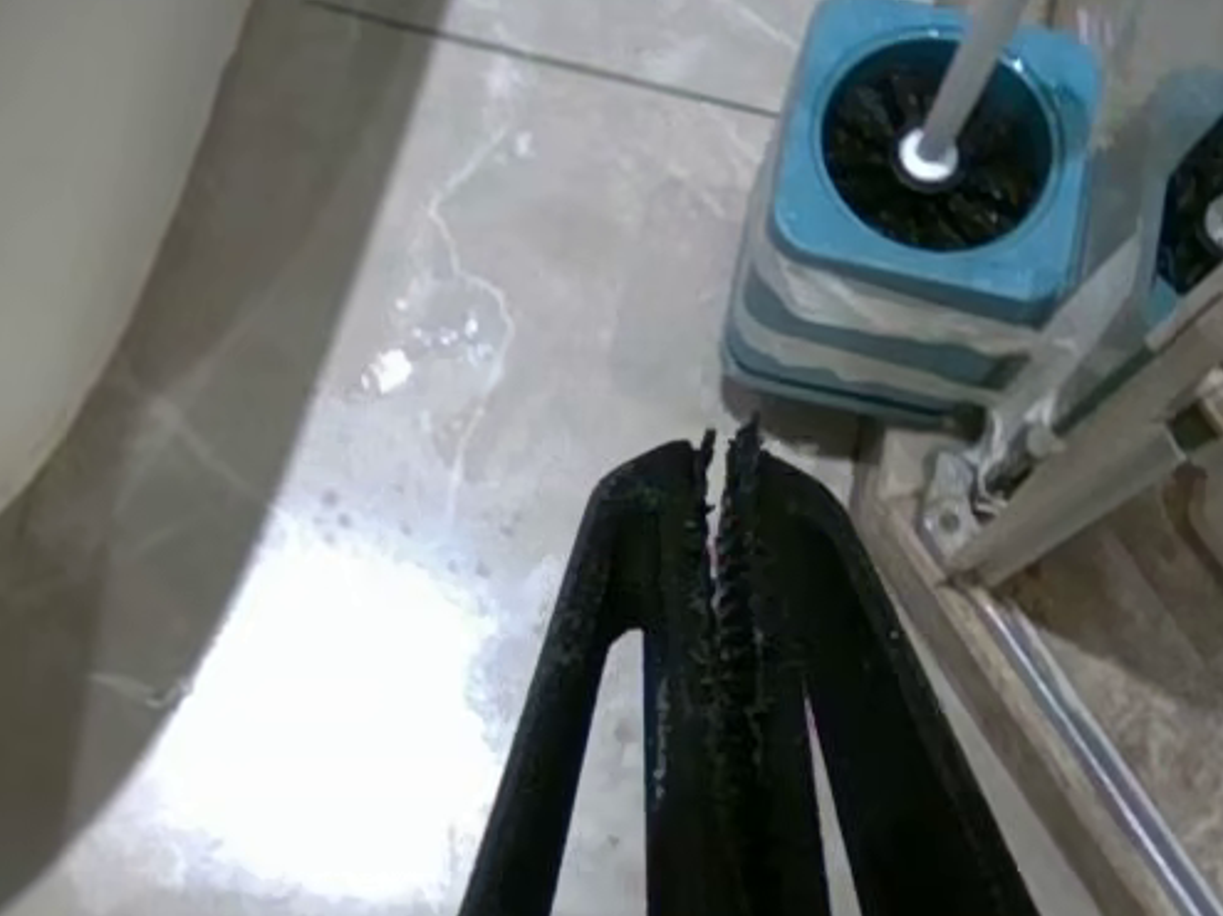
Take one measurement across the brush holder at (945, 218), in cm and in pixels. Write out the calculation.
Physical size: about 10.6 cm
Endpoints: (761, 181), (1081, 247)
Size in pixels = sqrt((1081 - 761)^2 + (247 - 181)^2) = 327 px
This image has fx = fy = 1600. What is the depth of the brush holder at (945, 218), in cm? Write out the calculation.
Depth = focal length * physical size / size in pixels = 1600 * 10.6 / 327 = 51.9 cm
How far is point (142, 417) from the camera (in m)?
0.677
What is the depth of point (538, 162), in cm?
70.6
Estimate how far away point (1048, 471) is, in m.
0.529
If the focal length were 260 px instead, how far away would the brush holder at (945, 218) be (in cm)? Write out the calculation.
Depth = focal length * physical size / size in pixels = 260 * 10.6 / 327 = 8.4 cm
